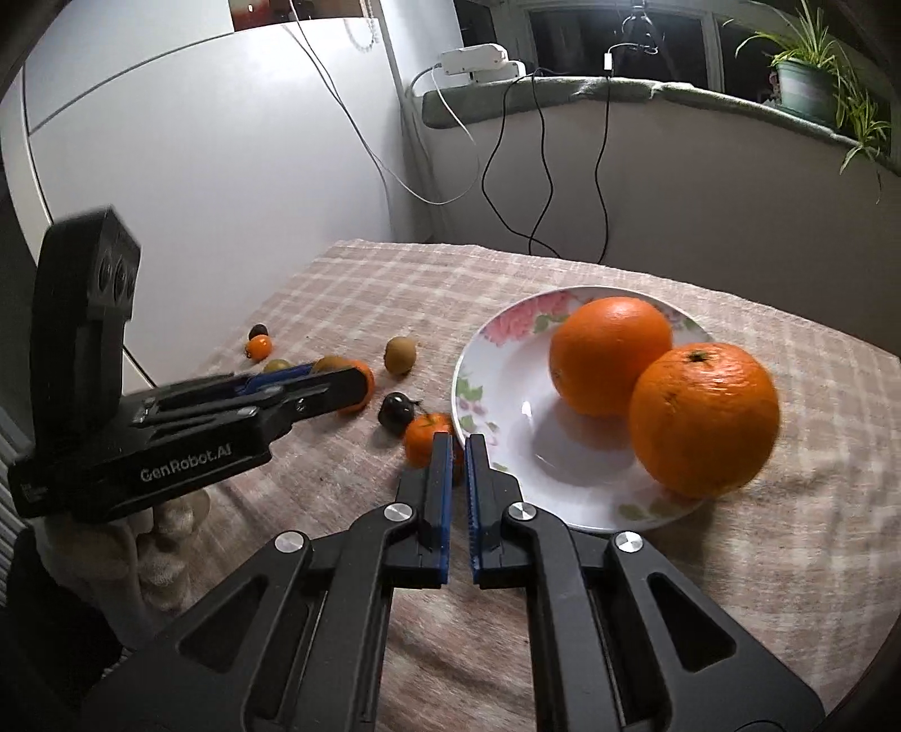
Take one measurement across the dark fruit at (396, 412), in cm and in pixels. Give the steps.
True size ≈ 2.5 cm
Edge pixels: (385, 428), (407, 397)
Size in pixels = √((407 − 385)² + (428 − 397)²) = 38 px
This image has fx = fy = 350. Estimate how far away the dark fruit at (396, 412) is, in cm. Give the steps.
Depth = focal length × true size / size in pixels = 350 × 2.5 / 38 = 23.0 cm
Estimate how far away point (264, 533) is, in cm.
17.6
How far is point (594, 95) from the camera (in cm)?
38.1
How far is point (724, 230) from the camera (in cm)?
41.2
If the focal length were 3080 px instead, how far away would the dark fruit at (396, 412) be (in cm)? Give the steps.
Depth = focal length × true size / size in pixels = 3080 × 2.5 / 38 = 202.6 cm
